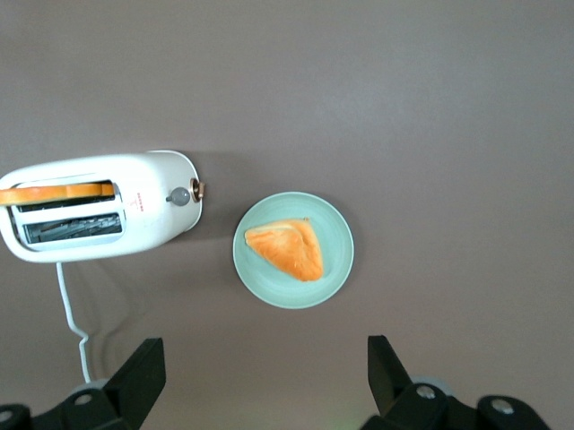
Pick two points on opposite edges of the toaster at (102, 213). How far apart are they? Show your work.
Physical span ≈ 12.7 cm
Edges: (96, 156), (107, 256)
Span in pixels = √((107 - 96)² + (256 - 156)²) = 101 px
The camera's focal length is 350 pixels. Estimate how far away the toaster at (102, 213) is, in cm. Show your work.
Depth = focal length × physical span / span in pixels = 350 × 12.7 / 101 = 44.0 cm
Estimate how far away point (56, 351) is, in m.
0.645
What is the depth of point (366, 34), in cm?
52.8
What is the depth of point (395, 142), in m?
0.555
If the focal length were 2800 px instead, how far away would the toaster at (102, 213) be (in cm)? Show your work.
Depth = focal length × physical span / span in pixels = 2800 × 12.7 / 101 = 352.1 cm
